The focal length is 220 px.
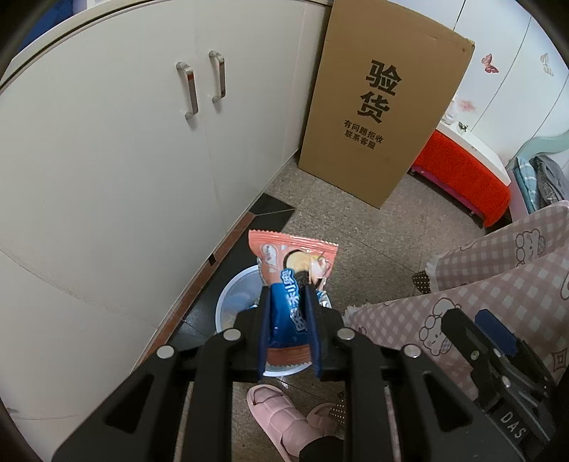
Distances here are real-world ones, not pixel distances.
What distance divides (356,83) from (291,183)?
20.47 inches

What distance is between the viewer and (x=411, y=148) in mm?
649

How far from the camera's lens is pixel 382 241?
0.867 metres

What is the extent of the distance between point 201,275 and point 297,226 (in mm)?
405

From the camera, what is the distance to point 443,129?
79.4 cm

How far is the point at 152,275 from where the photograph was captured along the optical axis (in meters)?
0.427

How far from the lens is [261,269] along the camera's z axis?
0.427 ft

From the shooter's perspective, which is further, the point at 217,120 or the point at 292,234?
the point at 292,234

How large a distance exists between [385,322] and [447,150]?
101.6 centimetres

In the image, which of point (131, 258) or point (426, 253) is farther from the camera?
point (426, 253)

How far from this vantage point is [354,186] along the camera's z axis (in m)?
0.928

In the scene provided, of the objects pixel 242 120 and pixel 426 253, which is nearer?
pixel 242 120

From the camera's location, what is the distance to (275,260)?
128 mm

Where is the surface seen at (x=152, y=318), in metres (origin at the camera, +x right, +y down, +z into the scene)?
(-0.373, 0.227, 0.497)

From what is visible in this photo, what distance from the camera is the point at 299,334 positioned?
0.106 metres

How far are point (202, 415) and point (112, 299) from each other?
435 millimetres

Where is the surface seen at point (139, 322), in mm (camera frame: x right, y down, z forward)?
(-379, 221, 442)

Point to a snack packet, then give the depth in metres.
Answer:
[292, 281], 0.121 metres
